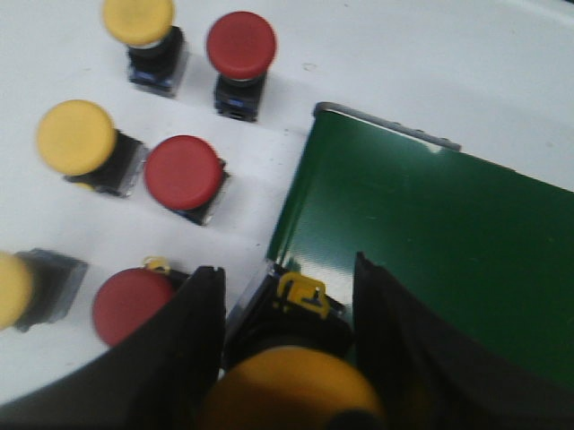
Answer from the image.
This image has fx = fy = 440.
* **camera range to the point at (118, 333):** 20.7 centimetres
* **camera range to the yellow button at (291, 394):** 9.1 centimetres
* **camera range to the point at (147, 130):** 29.9 centimetres
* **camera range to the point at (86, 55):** 30.5 centimetres
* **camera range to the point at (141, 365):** 7.2 centimetres
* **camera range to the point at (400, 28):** 32.5 centimetres
